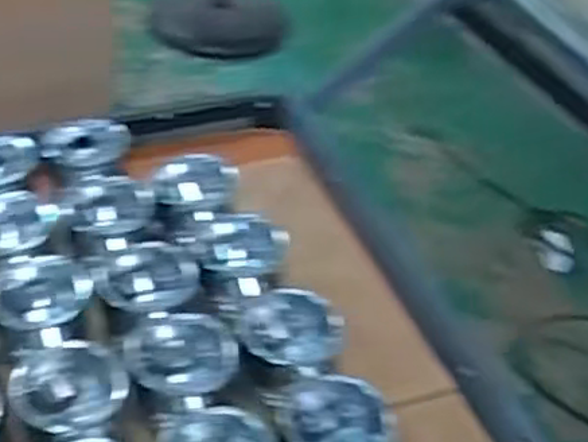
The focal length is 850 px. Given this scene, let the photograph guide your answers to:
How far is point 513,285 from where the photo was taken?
83.09 inches

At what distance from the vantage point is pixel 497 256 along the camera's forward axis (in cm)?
214.7

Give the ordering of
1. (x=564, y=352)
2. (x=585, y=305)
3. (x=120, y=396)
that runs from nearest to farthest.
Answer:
(x=120, y=396) → (x=564, y=352) → (x=585, y=305)

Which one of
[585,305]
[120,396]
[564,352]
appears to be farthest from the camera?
[585,305]

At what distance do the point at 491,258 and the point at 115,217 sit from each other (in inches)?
49.17

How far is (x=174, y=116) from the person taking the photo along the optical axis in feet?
4.41

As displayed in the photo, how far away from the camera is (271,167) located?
1.36 metres

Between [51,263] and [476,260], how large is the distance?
134.3 cm

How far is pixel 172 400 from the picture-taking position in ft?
2.95

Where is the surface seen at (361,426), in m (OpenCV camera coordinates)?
(0.069, 0.219, 0.927)

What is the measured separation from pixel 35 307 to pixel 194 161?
301 millimetres

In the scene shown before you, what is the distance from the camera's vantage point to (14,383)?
855 mm

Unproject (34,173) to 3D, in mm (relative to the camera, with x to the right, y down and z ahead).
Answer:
(-358, -67, 1146)

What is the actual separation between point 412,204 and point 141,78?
98.3 cm

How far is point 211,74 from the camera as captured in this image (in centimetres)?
277.4

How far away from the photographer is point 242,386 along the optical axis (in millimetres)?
1005

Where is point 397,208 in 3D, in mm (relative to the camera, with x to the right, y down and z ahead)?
(237, -28, 2107)

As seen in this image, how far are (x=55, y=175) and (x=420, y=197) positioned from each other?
118.4cm

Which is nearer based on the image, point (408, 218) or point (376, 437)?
point (376, 437)

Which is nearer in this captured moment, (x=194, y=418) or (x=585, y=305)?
(x=194, y=418)

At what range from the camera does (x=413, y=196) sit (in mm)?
2160

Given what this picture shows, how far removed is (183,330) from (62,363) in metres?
0.14
